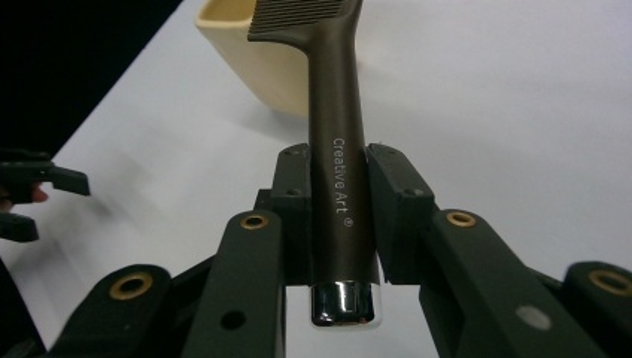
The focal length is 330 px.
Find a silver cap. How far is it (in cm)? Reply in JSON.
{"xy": [345, 300], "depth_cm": 7.8}
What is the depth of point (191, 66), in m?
0.47
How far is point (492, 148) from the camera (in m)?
0.22
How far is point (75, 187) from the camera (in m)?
0.34
